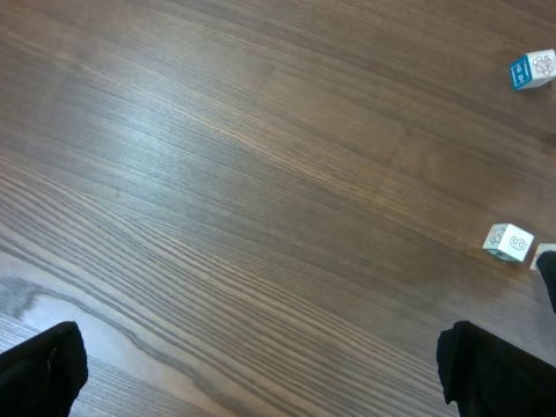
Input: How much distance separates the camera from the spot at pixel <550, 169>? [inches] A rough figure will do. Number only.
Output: 17
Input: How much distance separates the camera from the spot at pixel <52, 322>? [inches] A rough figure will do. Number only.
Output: 15
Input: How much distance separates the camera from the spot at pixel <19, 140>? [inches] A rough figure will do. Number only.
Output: 16
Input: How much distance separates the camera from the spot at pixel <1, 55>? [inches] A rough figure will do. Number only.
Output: 16
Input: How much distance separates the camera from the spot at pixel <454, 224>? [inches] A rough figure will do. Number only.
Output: 17
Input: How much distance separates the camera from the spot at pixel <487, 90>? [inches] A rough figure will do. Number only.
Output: 17
